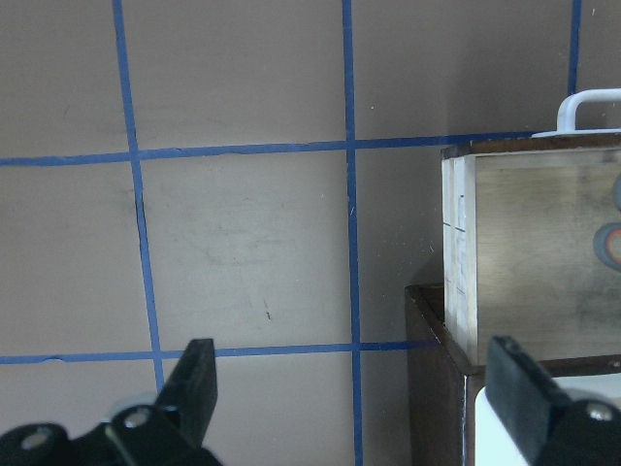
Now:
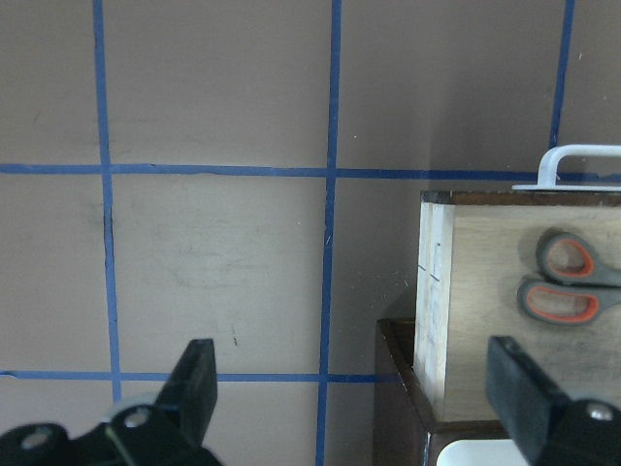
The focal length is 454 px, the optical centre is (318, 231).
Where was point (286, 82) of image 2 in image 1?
[302, 58]
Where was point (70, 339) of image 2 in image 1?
[111, 322]
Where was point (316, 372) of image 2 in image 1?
[349, 341]
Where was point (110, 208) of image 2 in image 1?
[141, 193]
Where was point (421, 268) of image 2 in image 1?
[446, 225]
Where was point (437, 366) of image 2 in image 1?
[468, 315]
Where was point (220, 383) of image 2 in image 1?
[256, 359]
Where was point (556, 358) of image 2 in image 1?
[587, 307]
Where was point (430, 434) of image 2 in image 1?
[466, 376]
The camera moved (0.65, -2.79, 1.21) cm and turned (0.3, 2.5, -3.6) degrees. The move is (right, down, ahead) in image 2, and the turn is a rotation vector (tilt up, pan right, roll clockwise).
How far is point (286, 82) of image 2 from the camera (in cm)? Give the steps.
Same point in image 1: (302, 58)
Lens distortion: small
With the camera's turn undone = (302, 58) rotated by (-0.3, -2.5, 3.6) degrees = (293, 59)
Parallax in y = 59 - 82 = -23 px
Pixels from centre = 59 - 231 = -172 px
Depth = (focal length * move down - pixels from centre * move ahead) / parallax = (454 * (-2.79) - (-172) * 1.21) / (-23) = (-1266.66 - (-208.12)) / (-23) = -1058.54 / (-23) = 46.0 cm
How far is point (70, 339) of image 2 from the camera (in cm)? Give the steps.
Same point in image 1: (111, 322)
Lens distortion: small
With the camera's turn undone = (111, 322) rotated by (-0.3, -2.5, 3.6) degrees = (81, 312)
Parallax in y = 312 - 339 = -27 px
Pixels from centre = 312 - 231 = 81 px
Depth = (focal length * move down - pixels from centre * move ahead) / parallax = (454 * (-2.79) - 81 * 1.21) / (-27) = (-1266.66 - 98.01) / (-27) = -1364.67 / (-27) = 50.5 cm
